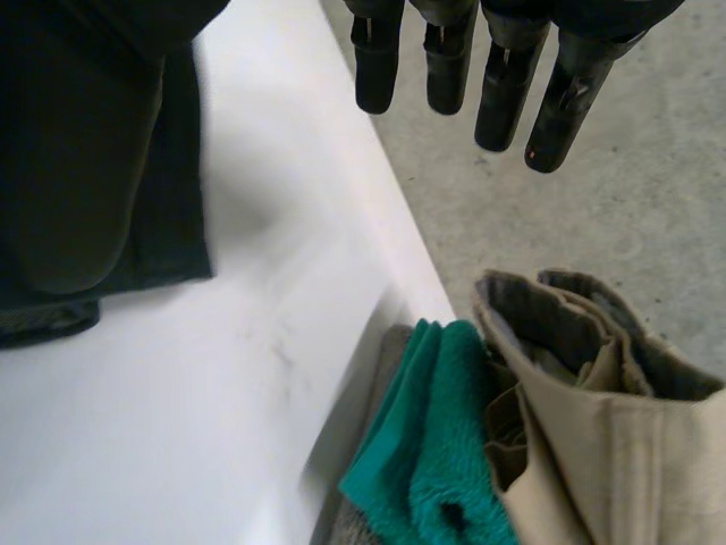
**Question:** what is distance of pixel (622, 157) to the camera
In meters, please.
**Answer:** Roughly 0.503 m.

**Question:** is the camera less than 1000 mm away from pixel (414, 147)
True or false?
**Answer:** true

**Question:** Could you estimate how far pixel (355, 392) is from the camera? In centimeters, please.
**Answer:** I'd say 29.4 cm.

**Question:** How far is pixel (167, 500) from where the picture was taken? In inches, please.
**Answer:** The camera is 6.0 in from pixel (167, 500).

